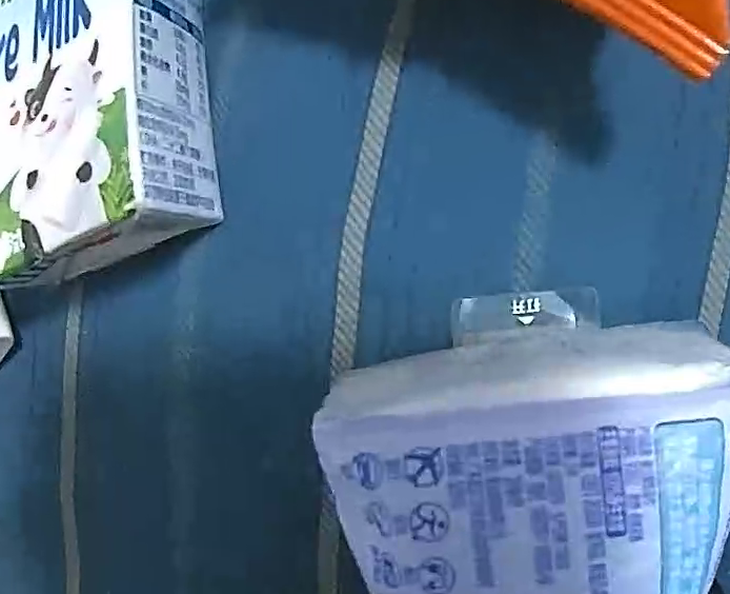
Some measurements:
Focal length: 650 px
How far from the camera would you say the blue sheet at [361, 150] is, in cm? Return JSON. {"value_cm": 11.0}
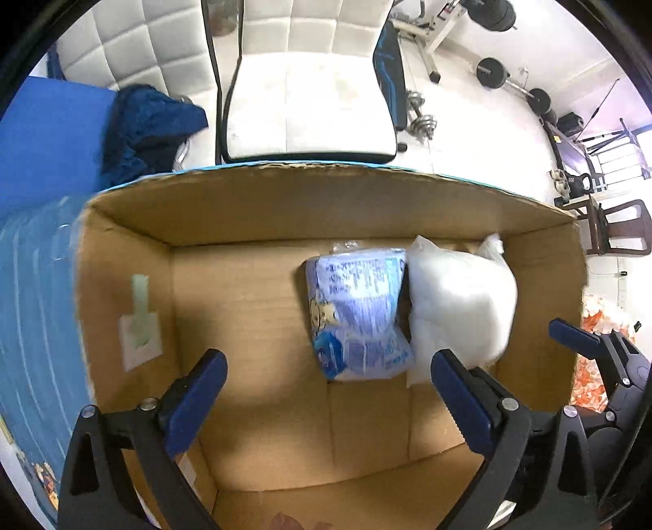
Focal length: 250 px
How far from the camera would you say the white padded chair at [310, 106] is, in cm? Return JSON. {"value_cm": 56.2}
